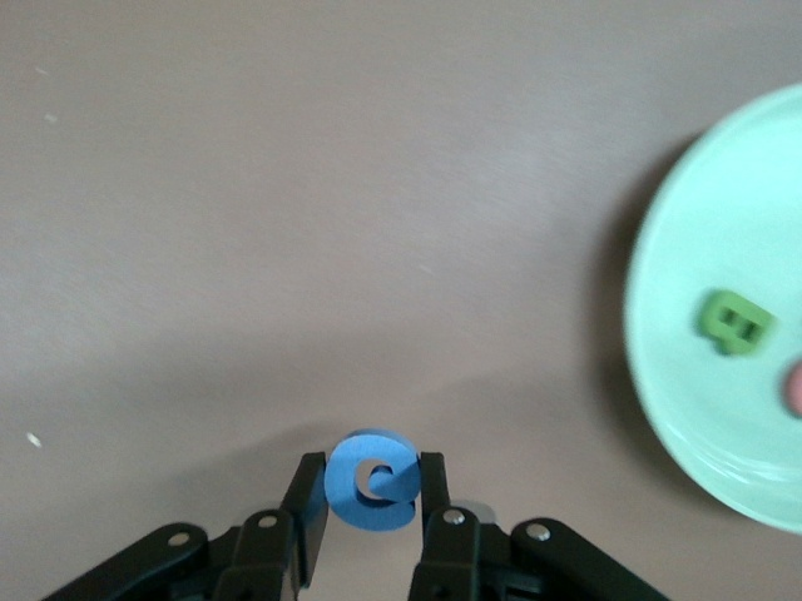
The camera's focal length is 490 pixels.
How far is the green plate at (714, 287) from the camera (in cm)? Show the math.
Physical size ≈ 15.8 cm
Edge pixels: (713, 129), (713, 493)
Size in the image = 493 - 129 = 364 px
Distance from the camera = focal length · physical size / size in the image = 490 · 15.8 / 364 = 21.3 cm
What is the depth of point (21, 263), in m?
0.215
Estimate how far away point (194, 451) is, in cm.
22.3
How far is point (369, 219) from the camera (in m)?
0.223
